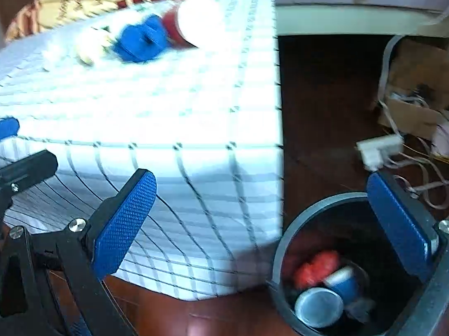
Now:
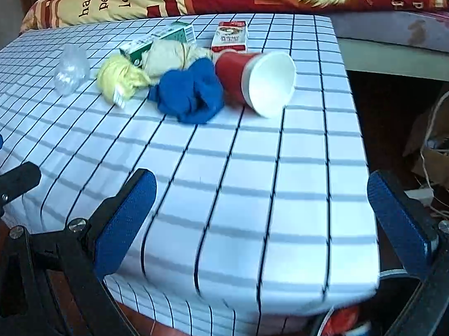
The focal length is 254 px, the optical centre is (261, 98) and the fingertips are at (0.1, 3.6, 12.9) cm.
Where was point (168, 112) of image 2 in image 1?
[127, 57]
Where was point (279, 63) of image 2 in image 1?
[206, 5]
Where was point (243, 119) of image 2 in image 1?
[180, 51]
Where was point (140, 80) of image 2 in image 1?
[108, 41]
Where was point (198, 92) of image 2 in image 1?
[147, 34]
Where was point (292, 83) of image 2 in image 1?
[219, 21]
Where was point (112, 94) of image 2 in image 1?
[87, 56]
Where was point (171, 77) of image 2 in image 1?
[129, 31]
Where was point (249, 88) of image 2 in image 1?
[180, 22]
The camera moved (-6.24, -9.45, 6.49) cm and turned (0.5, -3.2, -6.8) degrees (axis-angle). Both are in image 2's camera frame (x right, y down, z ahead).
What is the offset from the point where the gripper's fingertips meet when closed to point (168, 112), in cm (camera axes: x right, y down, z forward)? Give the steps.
Match in image 1: (127, 57)
Lens distortion: too large to triangulate
Depth ≈ 27.5 cm
Right of the camera ≈ -10.5 cm
Down from the camera ≈ 1.6 cm
Offset = (right, down, depth) - fingertips = (-10.5, 1.6, 27.5) - (0.1, 3.6, 12.9) = (-10.6, -2.0, 14.6) cm
Would the fingertips close on that exact spot? no
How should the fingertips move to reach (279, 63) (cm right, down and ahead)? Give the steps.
Match in image 1: (206, 5)
Lens distortion: too large to triangulate
Depth ≈ 26.8 cm
Right of the camera = (x - centre x) × depth / focal length = (279 - 261) × 26.8 / 254 = 1.9 cm
Down from the camera = (y - centre y) × depth / focal length = (63 - 98) × 26.8 / 254 = -3.7 cm
Offset = (right, down, depth) - fingertips = (1.9, -3.7, 26.8) - (0.1, 3.6, 12.9) = (1.8, -7.3, 13.9) cm
Would the fingertips close on that exact spot? no
